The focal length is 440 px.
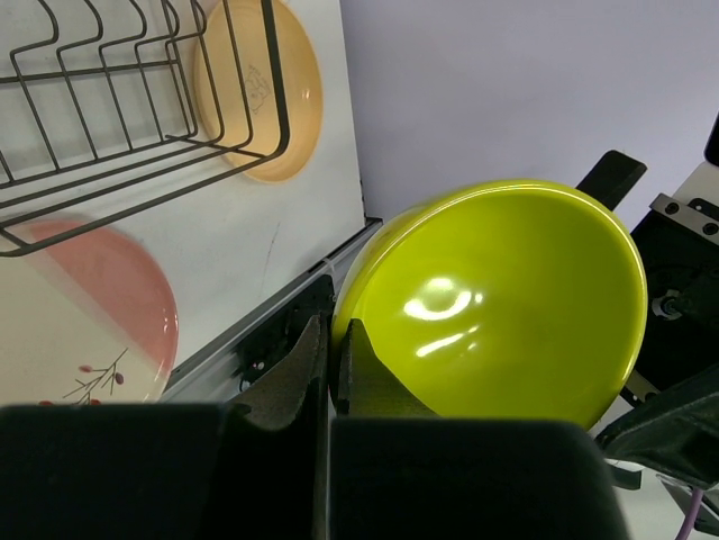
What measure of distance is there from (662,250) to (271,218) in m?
0.423

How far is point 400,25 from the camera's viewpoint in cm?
63.3

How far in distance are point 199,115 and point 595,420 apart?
0.420 meters

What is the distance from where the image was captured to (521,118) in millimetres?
614

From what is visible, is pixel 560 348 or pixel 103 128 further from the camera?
pixel 103 128

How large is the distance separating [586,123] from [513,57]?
13.0 centimetres

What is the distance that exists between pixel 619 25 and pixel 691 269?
44.6 centimetres

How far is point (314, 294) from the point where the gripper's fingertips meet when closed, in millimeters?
492

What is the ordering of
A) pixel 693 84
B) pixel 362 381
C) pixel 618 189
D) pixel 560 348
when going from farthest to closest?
pixel 693 84 > pixel 618 189 > pixel 560 348 > pixel 362 381

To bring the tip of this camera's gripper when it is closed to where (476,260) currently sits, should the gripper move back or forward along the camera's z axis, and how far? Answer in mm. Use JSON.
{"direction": "forward", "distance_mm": 22}

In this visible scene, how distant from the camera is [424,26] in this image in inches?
24.37

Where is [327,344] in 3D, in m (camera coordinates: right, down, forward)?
(-0.008, 0.019, 0.118)

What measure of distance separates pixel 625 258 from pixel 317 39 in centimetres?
55.0

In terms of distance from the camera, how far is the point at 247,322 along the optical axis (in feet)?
1.760

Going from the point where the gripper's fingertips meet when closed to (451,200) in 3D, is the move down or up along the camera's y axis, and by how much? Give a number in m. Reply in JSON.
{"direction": "up", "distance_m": 0.039}

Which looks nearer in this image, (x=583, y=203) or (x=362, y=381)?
(x=362, y=381)

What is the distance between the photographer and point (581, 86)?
0.563 metres

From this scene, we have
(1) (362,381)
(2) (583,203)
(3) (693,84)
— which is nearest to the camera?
(1) (362,381)

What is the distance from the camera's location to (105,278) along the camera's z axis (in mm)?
367

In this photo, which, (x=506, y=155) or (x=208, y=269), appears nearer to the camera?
(x=208, y=269)

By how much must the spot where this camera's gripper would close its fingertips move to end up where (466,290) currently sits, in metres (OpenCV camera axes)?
(0.051, -0.010, 0.031)

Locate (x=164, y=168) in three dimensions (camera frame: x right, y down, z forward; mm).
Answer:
(-181, -98, 409)

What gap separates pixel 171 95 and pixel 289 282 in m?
0.278

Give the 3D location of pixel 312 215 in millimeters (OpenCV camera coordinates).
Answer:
(-64, -82, 627)

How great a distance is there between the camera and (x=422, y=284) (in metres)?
0.172

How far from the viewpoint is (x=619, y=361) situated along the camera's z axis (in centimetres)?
16.1

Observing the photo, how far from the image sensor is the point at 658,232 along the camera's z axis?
0.229 metres
